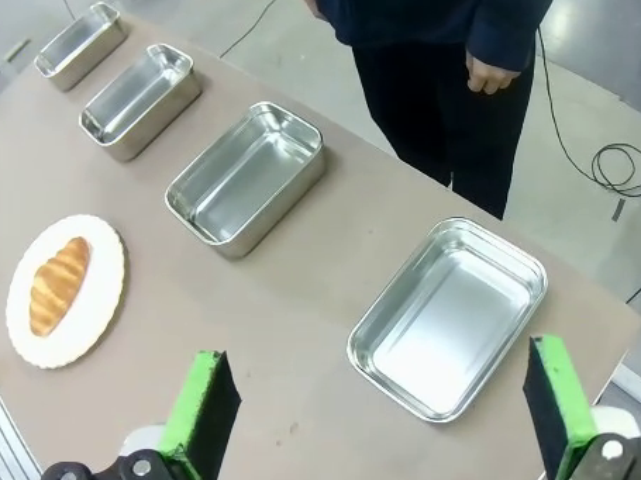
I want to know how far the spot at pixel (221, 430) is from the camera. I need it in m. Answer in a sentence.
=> Relative to the camera, the spot at pixel (221, 430) sits at a depth of 0.123 meters.
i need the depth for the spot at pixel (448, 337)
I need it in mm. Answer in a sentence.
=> From the viewpoint of this photo, the spot at pixel (448, 337) is 487 millimeters away.
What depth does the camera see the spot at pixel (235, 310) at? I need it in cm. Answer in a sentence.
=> The spot at pixel (235, 310) lies at roughly 56.1 centimeters from the camera.
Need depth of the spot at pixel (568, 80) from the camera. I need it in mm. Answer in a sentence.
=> The estimated depth of the spot at pixel (568, 80) from the camera is 1616 millimeters.
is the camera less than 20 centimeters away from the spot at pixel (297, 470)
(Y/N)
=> N
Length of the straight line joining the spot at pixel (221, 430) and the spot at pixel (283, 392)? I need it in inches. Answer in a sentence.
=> A string stretched from the spot at pixel (221, 430) to the spot at pixel (283, 392) would measure 15.6 inches.
